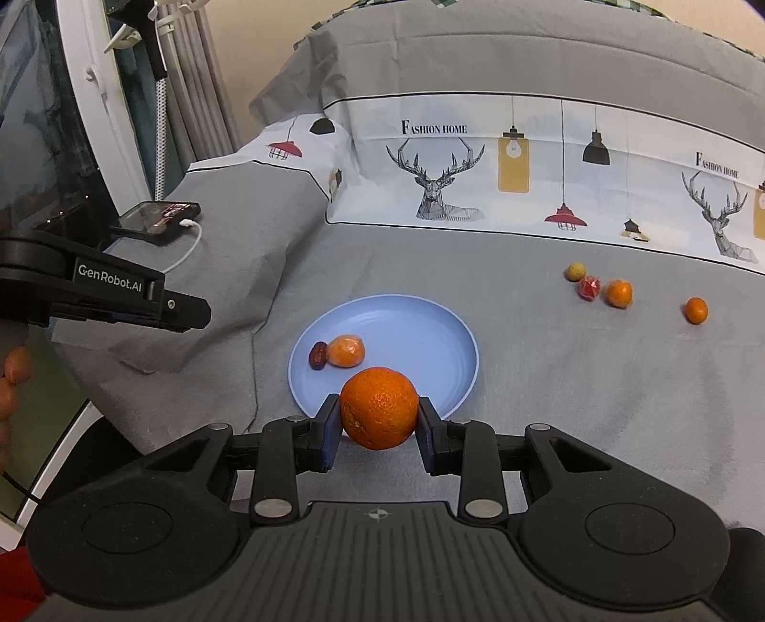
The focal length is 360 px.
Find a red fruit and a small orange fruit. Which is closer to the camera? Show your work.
Red fruit: pixel (591, 283), depth ~ 40.7 cm
Small orange fruit: pixel (378, 400), depth ~ 12.5 cm
Depths: 12.5 < 40.7
Closer: small orange fruit
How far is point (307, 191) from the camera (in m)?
0.538
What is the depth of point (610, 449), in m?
0.267
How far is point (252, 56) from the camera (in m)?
0.797
